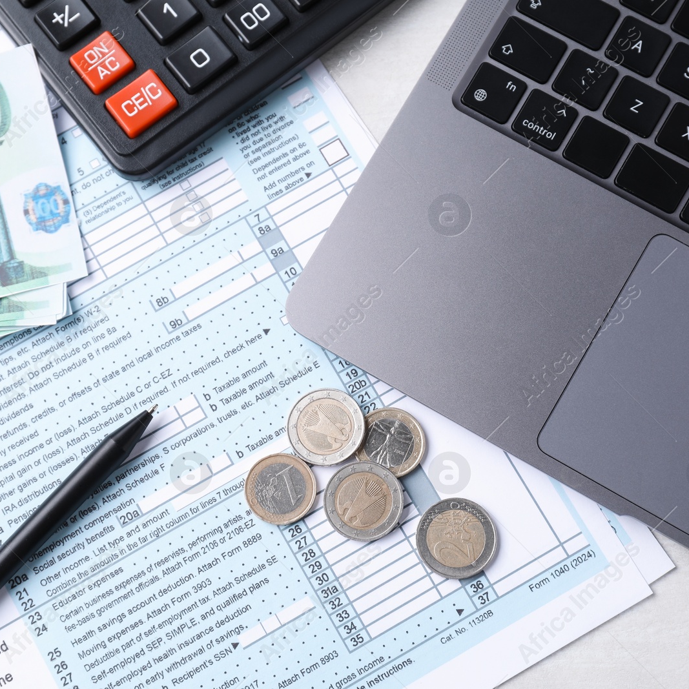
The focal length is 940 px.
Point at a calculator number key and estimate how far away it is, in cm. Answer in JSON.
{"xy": [200, 60], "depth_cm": 30.0}
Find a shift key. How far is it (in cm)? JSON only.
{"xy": [527, 50], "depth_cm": 28.5}
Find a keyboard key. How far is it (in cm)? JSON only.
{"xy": [654, 177], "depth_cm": 28.2}
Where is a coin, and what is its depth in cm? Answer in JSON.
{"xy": [363, 501], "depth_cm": 30.0}
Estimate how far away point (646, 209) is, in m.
0.284
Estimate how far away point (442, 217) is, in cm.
29.0
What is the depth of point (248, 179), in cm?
31.9
